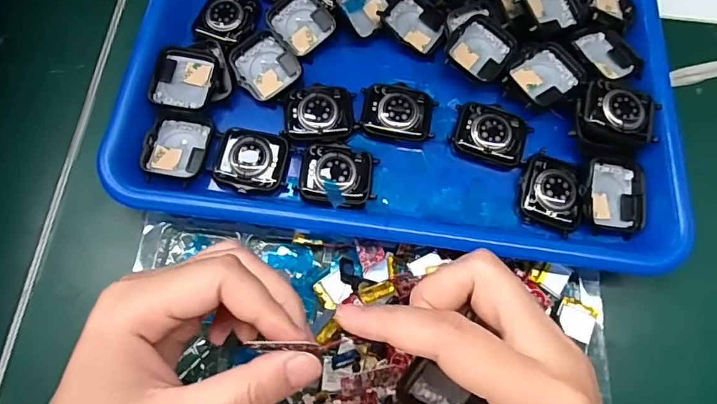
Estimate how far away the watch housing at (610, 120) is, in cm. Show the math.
Edges: (574, 115), (655, 115)
Physical size ≈ 4.8 cm
Apparent size = 655 - 574 = 81 px
Focal length ≈ 480 px
Depth = focal length · physical size / apparent size = 480 · 4.8 / 81 = 28.4 cm
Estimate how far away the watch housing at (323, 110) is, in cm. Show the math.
Edges: (284, 113), (353, 113)
Physical size ≈ 4.3 cm
Apparent size = 353 - 284 = 69 px
Depth = focal length · physical size / apparent size = 480 · 4.3 / 69 = 29.9 cm
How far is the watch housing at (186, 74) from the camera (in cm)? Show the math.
Edges: (151, 79), (216, 79)
Physical size ≈ 4.0 cm
Apparent size = 216 - 151 = 65 px
Depth = focal length · physical size / apparent size = 480 · 4.0 / 65 = 29.5 cm
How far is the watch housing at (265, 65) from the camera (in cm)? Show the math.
Edges: (242, 42), (284, 90)
Physical size ≈ 4.1 cm
Apparent size = √((284 - 242)² + (90 - 42)²) = 64 px
Depth = focal length · physical size / apparent size = 480 · 4.1 / 64 = 30.7 cm
